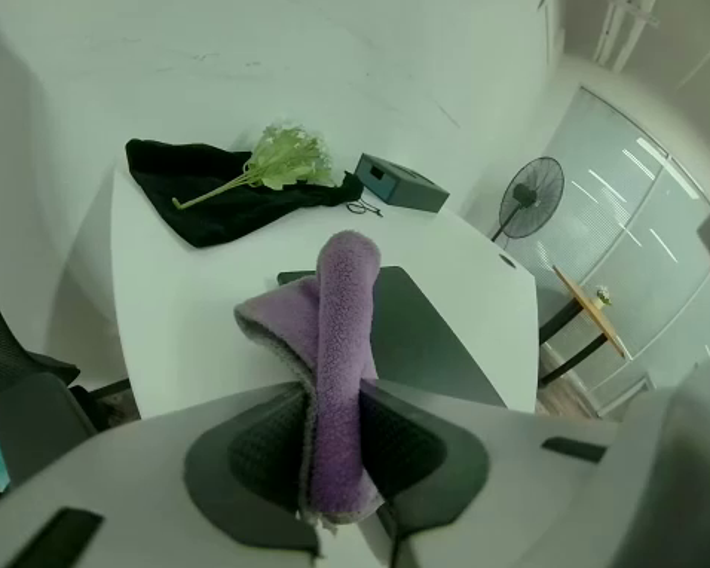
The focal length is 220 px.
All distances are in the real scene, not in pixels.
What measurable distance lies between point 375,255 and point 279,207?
0.586 feet

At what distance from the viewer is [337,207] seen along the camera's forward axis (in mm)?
364

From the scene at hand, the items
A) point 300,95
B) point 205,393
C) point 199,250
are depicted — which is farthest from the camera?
point 300,95

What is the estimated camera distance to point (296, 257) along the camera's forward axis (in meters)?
0.22

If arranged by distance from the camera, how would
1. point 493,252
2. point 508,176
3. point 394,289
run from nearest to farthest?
point 394,289 < point 493,252 < point 508,176

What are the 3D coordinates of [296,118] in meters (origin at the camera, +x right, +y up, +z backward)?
(-0.112, 0.339, -0.378)

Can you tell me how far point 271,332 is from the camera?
0.352 ft

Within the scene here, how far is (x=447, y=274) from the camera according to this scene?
13.80 inches

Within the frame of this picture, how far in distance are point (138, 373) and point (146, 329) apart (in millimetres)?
31

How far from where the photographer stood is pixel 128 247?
134 mm

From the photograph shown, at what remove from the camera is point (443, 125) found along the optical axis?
75.9cm

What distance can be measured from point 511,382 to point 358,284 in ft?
0.79

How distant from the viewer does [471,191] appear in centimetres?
167.2

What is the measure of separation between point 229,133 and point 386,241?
1.104ft

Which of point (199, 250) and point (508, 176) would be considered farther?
point (508, 176)

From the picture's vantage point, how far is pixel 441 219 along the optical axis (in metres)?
0.61

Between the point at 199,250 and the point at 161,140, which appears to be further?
the point at 161,140

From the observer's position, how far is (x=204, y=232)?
17.6 cm

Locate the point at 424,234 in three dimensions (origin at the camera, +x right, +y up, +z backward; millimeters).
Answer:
(142, 100, -444)

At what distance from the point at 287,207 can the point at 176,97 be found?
10.19 inches

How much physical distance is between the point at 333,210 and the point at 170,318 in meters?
0.28

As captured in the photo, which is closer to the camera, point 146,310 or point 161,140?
point 146,310

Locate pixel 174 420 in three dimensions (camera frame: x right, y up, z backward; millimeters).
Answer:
(-60, -48, -55)
